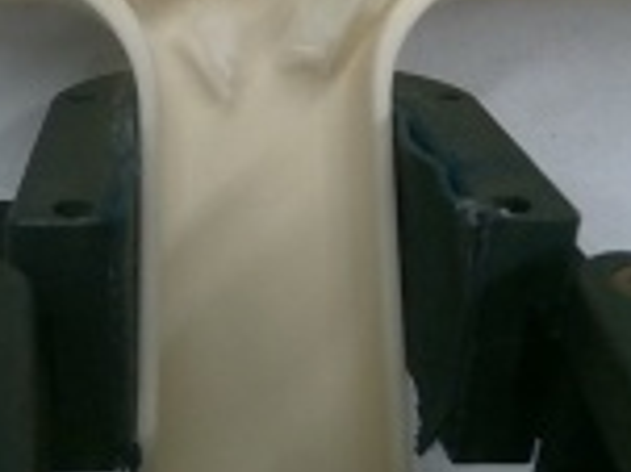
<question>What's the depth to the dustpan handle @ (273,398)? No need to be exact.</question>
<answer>9 centimeters</answer>
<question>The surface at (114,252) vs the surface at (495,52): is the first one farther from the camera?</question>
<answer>No</answer>
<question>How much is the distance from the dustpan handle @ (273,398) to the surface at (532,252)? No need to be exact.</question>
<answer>3 centimeters</answer>
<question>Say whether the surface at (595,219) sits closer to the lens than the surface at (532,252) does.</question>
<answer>No</answer>
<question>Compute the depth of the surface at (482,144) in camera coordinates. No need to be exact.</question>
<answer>8 centimeters</answer>
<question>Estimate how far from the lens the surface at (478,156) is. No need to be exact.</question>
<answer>8 centimeters</answer>
